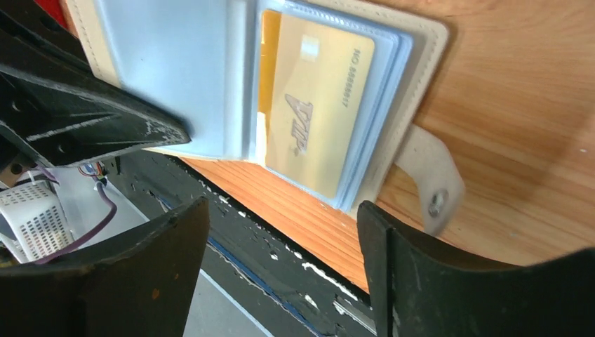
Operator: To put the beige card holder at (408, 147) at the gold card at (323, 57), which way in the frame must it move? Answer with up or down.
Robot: Up.
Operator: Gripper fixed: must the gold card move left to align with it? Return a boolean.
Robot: True
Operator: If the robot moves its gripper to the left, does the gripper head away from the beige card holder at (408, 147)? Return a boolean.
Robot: True
